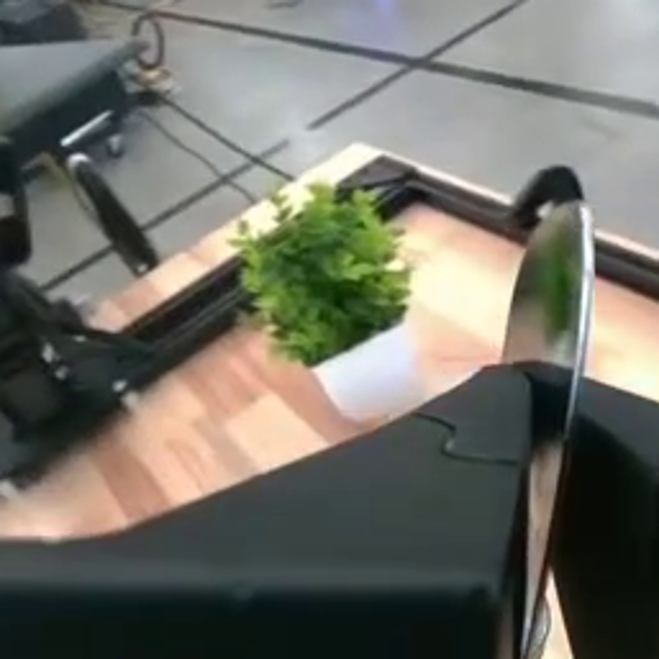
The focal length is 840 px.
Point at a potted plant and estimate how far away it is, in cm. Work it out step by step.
Position in the image: (324, 270)
Edges: (263, 322), (409, 283)
Span in pixels = √((409 - 263)² + (322 - 283)²) = 151 px
Physical span ≈ 9.4 cm
Depth = focal length × physical span / span in pixels = 840 × 9.4 / 151 = 52.3 cm
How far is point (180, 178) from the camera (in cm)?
320.2
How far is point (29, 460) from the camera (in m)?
0.620
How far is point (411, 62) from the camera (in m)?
3.530
